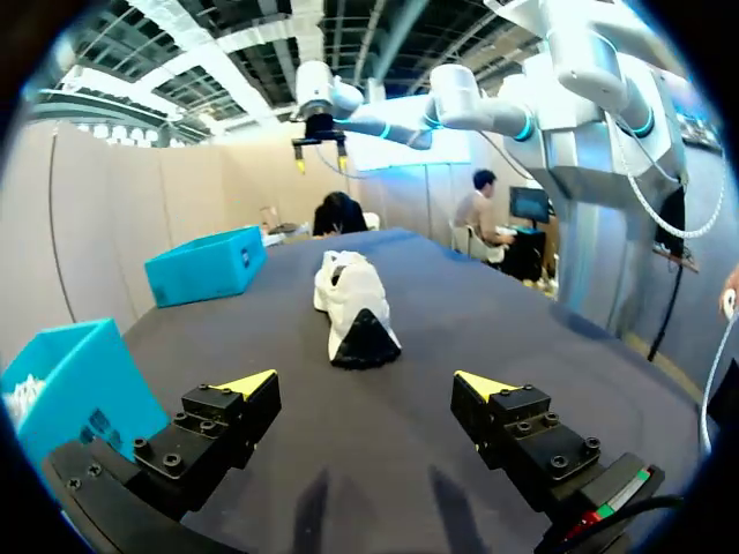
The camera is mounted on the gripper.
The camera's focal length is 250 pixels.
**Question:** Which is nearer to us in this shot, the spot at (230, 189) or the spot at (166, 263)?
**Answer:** The spot at (166, 263)

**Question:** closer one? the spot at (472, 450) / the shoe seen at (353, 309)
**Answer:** The spot at (472, 450)

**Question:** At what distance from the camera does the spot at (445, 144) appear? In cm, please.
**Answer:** 171.7 cm

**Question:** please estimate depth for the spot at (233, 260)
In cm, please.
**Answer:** 53.7 cm

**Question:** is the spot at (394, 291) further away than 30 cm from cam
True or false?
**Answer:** True

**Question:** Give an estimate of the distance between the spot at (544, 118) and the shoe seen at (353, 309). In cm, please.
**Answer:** 65.6 cm

